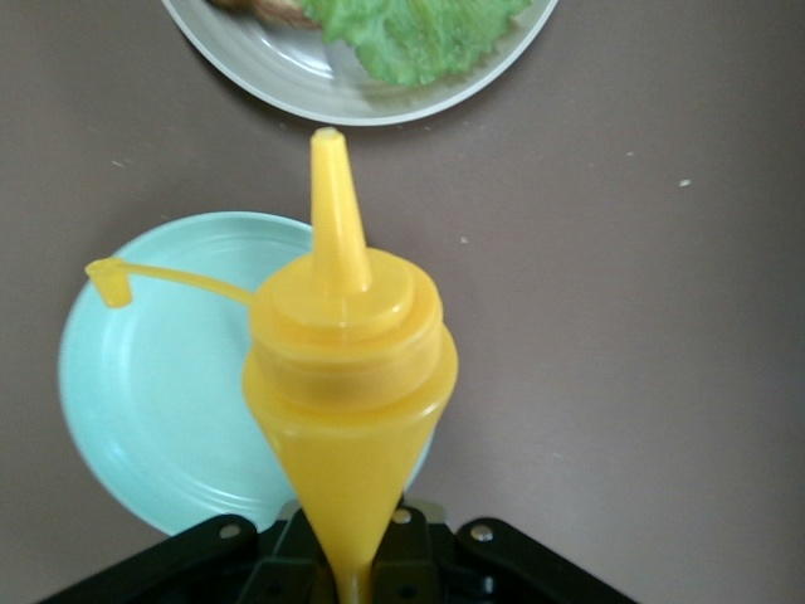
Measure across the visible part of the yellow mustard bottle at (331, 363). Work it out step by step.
True span ~ 4.6 cm
Opposite edges: (250, 333), (444, 405)
Apparent span = sqrt((444 - 250)**2 + (405 - 333)**2) = 207 px
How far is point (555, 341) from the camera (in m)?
0.287
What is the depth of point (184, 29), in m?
0.216
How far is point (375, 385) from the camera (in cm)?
9.9
